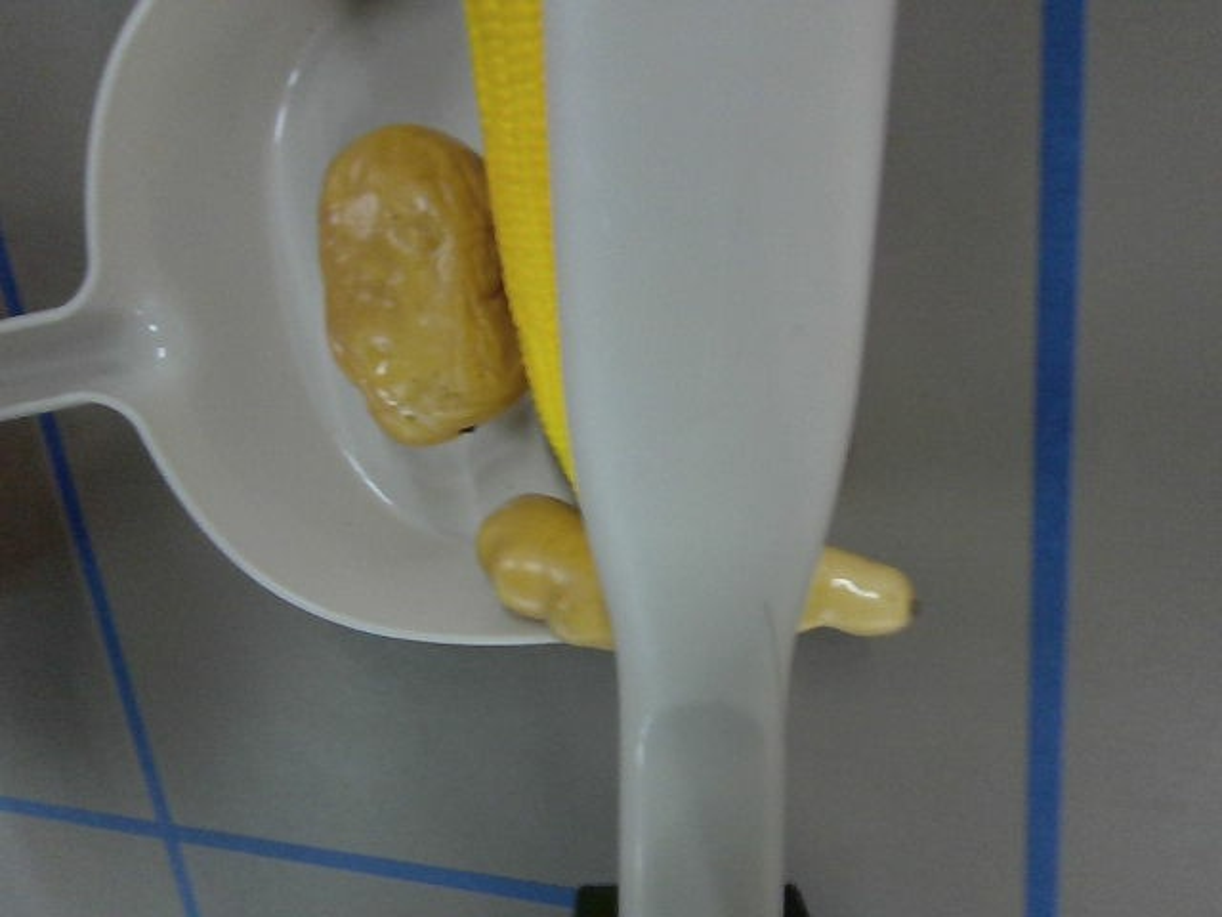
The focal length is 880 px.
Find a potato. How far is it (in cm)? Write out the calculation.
Location: (422, 335)
Endpoints: (381, 128), (443, 441)
Apparent size = √((443 - 381)² + (441 - 128)²) = 319 px
Real size ≈ 8.8 cm
Distance = focal length · real size / apparent size = 880 · 8.8 / 319 = 24.3 cm
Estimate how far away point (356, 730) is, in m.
0.369
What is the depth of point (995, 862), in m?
0.288
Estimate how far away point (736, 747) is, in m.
0.112
